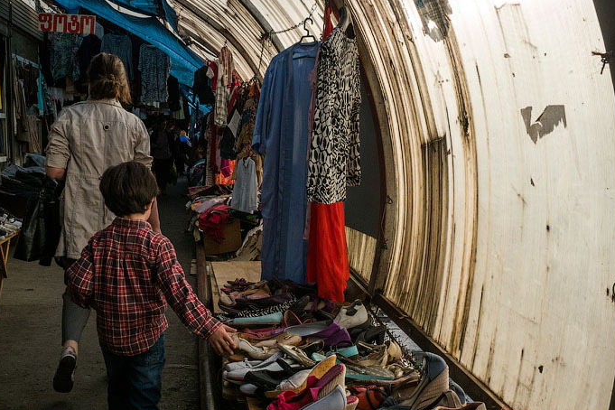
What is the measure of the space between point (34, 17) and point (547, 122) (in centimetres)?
1217

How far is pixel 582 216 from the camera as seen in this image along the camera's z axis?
254 centimetres

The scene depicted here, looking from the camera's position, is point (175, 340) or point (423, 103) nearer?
point (423, 103)

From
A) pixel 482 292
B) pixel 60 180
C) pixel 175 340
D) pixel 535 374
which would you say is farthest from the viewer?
pixel 175 340

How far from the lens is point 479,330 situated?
134 inches

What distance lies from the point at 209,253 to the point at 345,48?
5.01m

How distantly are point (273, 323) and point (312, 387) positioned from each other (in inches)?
59.7

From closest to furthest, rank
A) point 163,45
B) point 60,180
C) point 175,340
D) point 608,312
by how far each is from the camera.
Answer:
1. point 608,312
2. point 60,180
3. point 175,340
4. point 163,45

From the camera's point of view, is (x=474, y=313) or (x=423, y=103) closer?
(x=474, y=313)

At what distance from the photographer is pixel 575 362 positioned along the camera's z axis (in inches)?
98.2

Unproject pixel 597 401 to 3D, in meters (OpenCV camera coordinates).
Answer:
(1.06, 0.72, 2.34)

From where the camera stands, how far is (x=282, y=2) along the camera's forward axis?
659cm

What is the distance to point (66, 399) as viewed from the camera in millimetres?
4303

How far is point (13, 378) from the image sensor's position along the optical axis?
4576 millimetres

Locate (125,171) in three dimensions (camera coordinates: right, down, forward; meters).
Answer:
(-0.87, -0.16, 2.95)

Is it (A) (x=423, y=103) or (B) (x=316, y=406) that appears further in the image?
(A) (x=423, y=103)

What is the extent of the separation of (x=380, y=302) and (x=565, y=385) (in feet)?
8.12

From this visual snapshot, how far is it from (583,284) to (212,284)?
3.75 metres

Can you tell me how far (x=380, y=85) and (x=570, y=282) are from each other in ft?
8.46

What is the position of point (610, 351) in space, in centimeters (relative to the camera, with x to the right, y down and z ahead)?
(108, 53, 230)

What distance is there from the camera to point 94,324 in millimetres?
5891

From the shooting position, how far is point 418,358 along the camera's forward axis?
11.8 ft

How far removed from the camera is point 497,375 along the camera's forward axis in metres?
3.14
